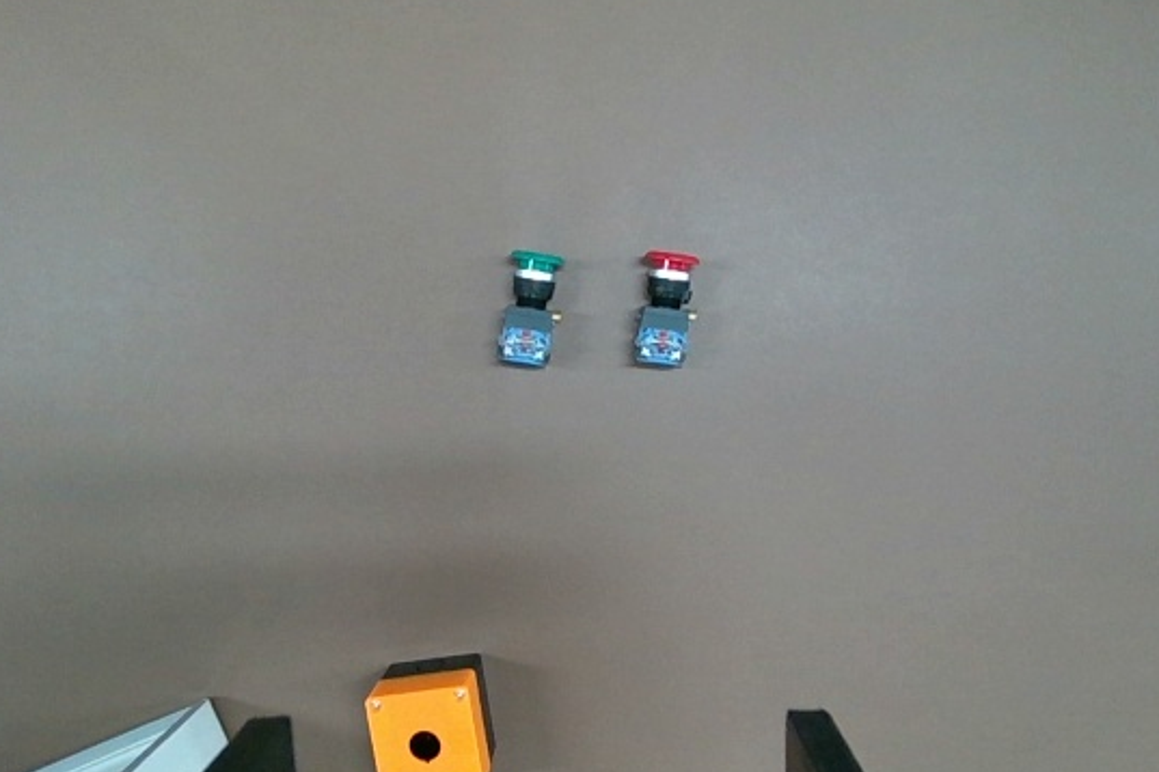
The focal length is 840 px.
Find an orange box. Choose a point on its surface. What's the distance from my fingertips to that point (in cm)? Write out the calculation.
Where the fingertips would meet: pixel (541, 727), depth: about 16.4 cm
Orange box: pixel (426, 712), depth: about 57.0 cm
Ahead = object depth - fingertip depth = 57.0 - 16.4 = 40.6 cm
Right of the fingertips: about -10.6 cm
Down from the fingertips: about 13.8 cm
Total distance = sqrt(ahead^2 + right^2 + down^2) = sqrt(40.6^2 + (-10.6)^2 + 13.8^2) = 44.2 cm
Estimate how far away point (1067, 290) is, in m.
0.596
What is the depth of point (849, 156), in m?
0.589
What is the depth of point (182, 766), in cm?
56.2
